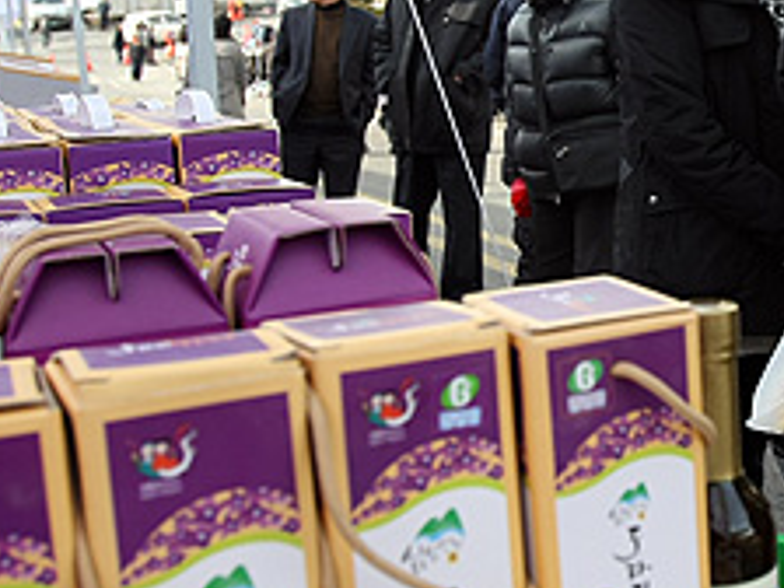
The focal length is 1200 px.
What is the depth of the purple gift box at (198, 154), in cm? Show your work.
Edges: (133, 114), (275, 129)
Real size ≈ 29.5 cm
Size in pixels = √((275 - 133)² + (129 - 114)²) = 143 px
Depth = focal length · real size / size in pixels = 1200 · 29.5 / 143 = 247.6 cm
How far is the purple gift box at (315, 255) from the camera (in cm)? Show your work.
Edges: (220, 287), (426, 256)
Real size ≈ 19.6 cm
Size in pixels = √((426 - 220)² + (287 - 256)²) = 208 px
Depth = focal length · real size / size in pixels = 1200 · 19.6 / 208 = 113.1 cm
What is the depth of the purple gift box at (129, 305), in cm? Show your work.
Edges: (0, 336), (219, 300)
Real size ≈ 19.5 cm
Size in pixels = √((219 - 0)² + (336 - 300)²) = 222 px
Depth = focal length · real size / size in pixels = 1200 · 19.5 / 222 = 105.4 cm
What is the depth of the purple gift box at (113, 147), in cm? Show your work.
Edges: (31, 117), (176, 182)
Real size ≈ 32.1 cm
Size in pixels = √((176 - 31)² + (182 - 117)²) = 159 px
Depth = focal length · real size / size in pixels = 1200 · 32.1 / 159 = 242.3 cm
